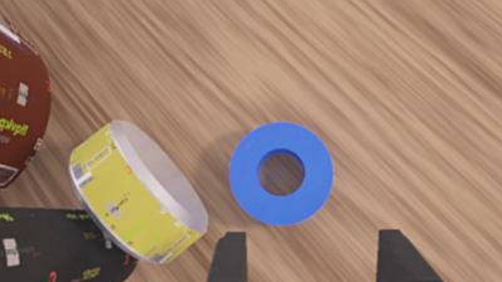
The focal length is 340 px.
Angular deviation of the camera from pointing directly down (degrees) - 14 deg
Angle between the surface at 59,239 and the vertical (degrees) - 0 deg
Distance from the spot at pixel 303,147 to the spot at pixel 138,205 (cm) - 11.1 centimetres
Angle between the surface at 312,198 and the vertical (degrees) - 90 deg
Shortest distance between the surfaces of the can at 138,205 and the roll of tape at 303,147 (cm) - 2.1 centimetres
